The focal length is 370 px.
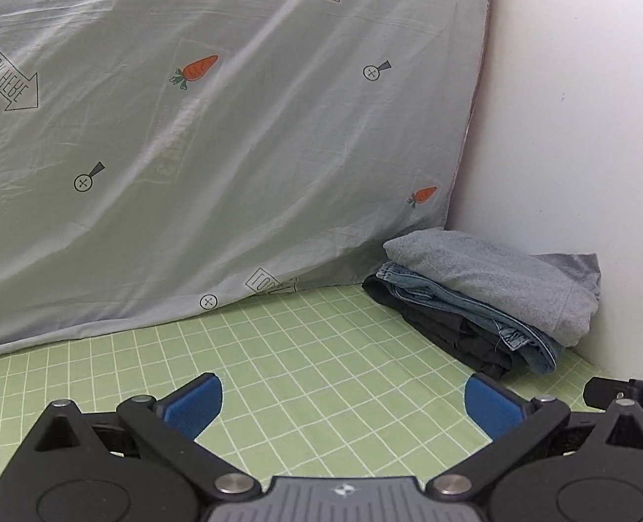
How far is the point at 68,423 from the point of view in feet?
0.24

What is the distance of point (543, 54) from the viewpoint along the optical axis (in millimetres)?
527

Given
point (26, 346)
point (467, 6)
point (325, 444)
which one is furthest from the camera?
point (467, 6)

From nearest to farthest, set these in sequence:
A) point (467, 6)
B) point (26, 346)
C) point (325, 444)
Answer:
point (325, 444) < point (26, 346) < point (467, 6)

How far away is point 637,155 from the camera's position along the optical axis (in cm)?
41.8

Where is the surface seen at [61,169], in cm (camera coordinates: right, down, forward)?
(-36.0, -13.2, 40.6)

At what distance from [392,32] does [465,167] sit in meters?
0.34

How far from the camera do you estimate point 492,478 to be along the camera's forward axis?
0.06 m

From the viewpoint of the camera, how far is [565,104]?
51.7cm

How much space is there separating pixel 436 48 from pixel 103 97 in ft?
1.79

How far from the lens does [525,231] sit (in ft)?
2.10

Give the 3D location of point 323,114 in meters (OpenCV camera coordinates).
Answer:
(0.001, -0.234, 0.559)

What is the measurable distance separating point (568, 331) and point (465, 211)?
0.41 metres

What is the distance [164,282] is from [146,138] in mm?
231

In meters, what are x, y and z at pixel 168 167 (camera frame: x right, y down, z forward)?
(-0.223, -0.138, 0.495)

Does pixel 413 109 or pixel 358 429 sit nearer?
pixel 358 429

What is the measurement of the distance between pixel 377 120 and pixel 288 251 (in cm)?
26.9

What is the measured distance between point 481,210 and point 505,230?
0.07m

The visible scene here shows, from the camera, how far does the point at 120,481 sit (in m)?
0.05

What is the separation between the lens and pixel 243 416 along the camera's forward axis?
0.40 metres

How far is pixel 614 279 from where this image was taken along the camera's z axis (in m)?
0.49

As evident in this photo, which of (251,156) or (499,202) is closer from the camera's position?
(251,156)

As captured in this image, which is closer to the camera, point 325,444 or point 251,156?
point 325,444
